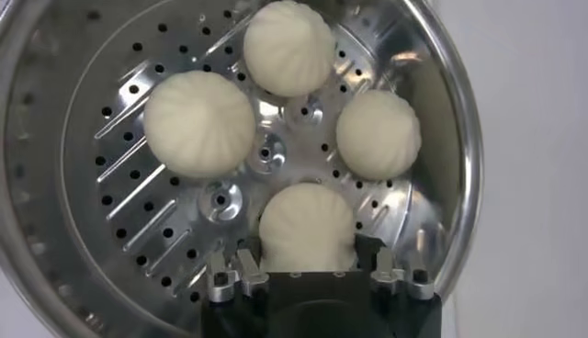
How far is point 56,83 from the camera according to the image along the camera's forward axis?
18.9 centimetres

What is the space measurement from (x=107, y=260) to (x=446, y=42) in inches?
11.48

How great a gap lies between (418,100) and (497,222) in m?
0.246

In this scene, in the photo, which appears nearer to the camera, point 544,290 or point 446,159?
point 446,159

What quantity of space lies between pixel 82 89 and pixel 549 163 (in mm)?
488

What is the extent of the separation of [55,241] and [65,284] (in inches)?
1.28

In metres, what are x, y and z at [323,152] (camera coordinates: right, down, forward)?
(0.024, -0.019, 0.261)

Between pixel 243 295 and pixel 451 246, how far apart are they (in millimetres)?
144

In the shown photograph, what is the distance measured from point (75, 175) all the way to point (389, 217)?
0.797 ft

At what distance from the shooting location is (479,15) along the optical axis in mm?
442

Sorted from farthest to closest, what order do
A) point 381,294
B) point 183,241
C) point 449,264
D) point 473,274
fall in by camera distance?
point 473,274
point 183,241
point 449,264
point 381,294

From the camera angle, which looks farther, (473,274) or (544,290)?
(473,274)

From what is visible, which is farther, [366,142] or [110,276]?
[366,142]

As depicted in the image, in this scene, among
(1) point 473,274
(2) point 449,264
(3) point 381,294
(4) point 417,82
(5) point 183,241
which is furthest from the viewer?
(1) point 473,274

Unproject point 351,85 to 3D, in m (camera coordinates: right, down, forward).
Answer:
(0.050, -0.081, 0.275)

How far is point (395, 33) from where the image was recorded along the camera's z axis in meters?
0.249

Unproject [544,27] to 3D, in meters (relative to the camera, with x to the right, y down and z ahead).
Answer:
(0.311, -0.185, 0.376)

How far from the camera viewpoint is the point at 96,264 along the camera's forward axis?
0.652ft

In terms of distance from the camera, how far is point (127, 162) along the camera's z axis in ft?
0.707

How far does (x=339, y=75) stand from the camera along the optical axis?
273mm

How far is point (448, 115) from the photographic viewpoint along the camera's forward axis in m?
0.237

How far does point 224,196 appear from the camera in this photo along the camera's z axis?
23.4cm

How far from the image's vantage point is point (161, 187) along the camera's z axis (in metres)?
0.220
